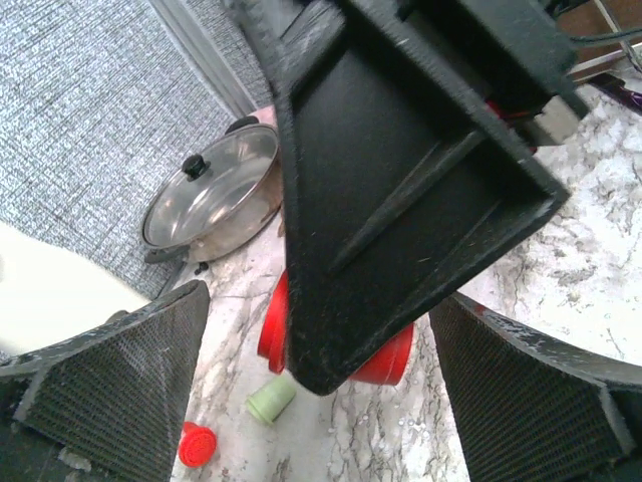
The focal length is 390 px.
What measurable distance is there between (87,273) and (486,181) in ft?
1.563

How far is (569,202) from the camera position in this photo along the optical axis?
0.370 m

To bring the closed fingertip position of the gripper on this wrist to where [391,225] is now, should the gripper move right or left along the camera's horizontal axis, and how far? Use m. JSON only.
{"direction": "right", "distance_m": 0.024}

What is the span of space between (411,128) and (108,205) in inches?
25.81

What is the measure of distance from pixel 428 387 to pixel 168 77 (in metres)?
0.712

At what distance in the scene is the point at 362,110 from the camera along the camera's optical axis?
0.091 meters

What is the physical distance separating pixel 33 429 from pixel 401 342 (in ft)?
0.312

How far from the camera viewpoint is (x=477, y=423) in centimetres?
10.0

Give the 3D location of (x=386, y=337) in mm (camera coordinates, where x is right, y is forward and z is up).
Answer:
(18, 105, -26)

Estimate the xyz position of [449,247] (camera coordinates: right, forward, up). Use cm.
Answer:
(3.3, 10.0, -0.1)

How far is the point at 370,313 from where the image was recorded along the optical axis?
104mm

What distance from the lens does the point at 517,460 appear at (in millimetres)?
80

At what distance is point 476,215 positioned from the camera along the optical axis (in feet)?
0.323

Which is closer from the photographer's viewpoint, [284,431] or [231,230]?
[284,431]

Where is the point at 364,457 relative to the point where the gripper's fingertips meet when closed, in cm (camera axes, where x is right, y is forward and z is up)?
(4.1, 16.3, -15.4)

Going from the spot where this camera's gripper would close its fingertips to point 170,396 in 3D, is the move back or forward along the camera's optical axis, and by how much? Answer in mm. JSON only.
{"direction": "back", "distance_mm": 37}

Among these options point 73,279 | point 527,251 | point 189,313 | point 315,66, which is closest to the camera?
point 315,66

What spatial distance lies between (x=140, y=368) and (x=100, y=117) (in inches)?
26.18

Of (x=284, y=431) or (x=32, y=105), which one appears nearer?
(x=284, y=431)

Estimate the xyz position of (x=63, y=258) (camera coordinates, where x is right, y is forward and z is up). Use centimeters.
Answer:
(-29.2, 44.3, -1.8)

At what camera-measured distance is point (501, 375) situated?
86 mm

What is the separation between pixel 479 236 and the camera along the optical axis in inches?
3.80

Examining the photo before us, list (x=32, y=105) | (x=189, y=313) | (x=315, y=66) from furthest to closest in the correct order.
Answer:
(x=32, y=105) → (x=189, y=313) → (x=315, y=66)

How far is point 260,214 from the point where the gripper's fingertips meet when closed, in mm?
436

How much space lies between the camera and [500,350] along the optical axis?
3.41 inches

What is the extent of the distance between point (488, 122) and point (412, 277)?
0.137 ft

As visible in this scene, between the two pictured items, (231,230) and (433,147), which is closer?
(433,147)
